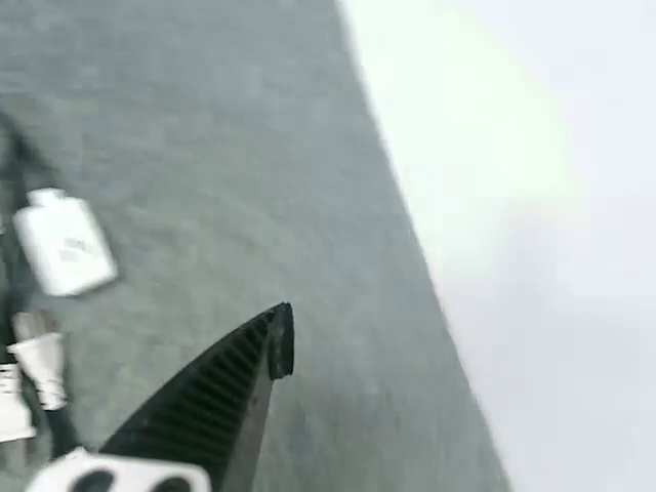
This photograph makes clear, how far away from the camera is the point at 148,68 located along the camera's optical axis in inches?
12.21

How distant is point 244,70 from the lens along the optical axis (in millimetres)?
354

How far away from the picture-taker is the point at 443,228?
0.436 m

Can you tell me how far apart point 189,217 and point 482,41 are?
0.860 ft

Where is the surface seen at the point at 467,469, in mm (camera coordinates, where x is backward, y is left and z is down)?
(-438, -122, 211)

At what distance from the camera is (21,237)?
257 mm

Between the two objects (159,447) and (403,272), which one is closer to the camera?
(159,447)

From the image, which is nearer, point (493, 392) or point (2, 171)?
point (2, 171)

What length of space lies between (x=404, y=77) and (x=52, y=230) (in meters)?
0.311

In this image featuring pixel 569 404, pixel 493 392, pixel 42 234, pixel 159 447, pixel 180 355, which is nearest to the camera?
pixel 159 447

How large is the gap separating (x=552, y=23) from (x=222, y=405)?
0.364 m

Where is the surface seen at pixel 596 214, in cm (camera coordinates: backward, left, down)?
(-35.8, -19.8, -2.4)

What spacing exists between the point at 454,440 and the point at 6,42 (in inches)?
17.93

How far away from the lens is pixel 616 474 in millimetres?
397

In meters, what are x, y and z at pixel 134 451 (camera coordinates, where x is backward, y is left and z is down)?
(-0.080, 0.035, 0.035)

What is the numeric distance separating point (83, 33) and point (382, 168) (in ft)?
0.826

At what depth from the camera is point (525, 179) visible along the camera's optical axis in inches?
15.24

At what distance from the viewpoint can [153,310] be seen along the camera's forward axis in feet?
0.962

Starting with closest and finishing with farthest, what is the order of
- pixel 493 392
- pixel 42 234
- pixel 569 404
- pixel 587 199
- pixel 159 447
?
1. pixel 159 447
2. pixel 42 234
3. pixel 587 199
4. pixel 569 404
5. pixel 493 392

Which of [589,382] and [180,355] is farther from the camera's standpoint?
[589,382]

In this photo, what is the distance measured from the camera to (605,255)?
36.2 cm

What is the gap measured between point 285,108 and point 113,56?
0.126 metres

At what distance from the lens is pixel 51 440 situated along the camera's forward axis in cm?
25.3
